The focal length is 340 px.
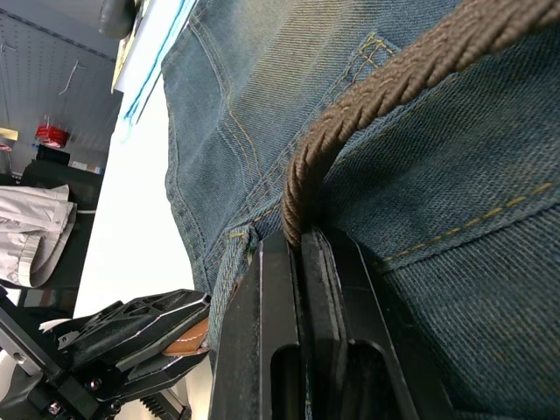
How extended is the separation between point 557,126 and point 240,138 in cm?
13.6

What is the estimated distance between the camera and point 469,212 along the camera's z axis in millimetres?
76

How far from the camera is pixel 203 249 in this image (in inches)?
7.18

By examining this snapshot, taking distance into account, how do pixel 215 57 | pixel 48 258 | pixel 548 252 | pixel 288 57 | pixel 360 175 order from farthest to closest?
pixel 48 258 → pixel 215 57 → pixel 288 57 → pixel 360 175 → pixel 548 252

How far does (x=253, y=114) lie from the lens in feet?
0.57

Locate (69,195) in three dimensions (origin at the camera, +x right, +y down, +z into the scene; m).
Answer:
(-0.738, -0.045, 1.183)

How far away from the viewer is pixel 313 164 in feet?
0.27

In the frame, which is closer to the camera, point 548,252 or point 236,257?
point 548,252

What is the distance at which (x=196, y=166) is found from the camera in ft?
0.67

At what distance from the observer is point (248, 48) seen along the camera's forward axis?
20.8 cm

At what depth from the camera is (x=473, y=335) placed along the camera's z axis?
6.8cm

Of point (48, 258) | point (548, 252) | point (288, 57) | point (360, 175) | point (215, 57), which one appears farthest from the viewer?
point (48, 258)

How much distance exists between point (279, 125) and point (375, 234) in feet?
0.27

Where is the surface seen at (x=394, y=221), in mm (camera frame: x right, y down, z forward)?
(30, 4, 90)

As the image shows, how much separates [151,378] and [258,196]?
9.0 cm

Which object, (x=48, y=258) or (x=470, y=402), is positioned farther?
(x=48, y=258)

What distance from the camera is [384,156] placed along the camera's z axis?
3.59 inches

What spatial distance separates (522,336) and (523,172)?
0.107ft

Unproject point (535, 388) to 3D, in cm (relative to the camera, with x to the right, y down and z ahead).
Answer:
(4.6, 3.3, 6.1)

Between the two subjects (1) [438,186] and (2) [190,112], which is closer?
(1) [438,186]

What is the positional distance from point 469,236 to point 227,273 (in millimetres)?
76

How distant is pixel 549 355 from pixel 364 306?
0.112 feet

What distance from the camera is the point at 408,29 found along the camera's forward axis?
0.11 m
